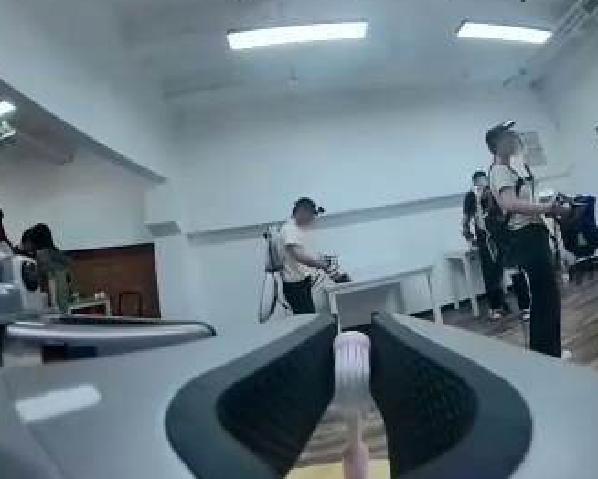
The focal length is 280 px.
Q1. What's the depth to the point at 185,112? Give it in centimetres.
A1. 341

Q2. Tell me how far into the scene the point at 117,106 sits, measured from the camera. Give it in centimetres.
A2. 227

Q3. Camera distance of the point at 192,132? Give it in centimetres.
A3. 339

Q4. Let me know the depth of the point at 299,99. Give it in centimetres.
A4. 327

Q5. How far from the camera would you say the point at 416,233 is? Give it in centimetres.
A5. 316

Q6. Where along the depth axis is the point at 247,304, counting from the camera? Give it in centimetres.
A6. 330

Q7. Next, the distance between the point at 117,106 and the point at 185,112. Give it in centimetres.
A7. 124

